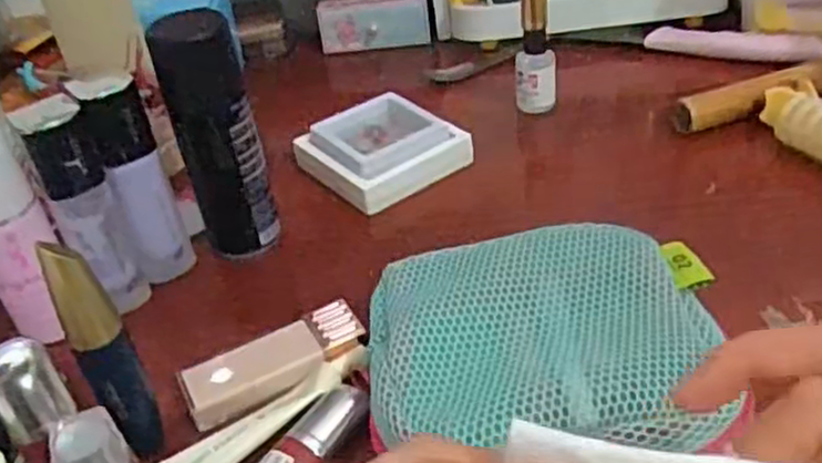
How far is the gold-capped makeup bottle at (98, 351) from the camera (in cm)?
32.8
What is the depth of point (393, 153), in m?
0.523
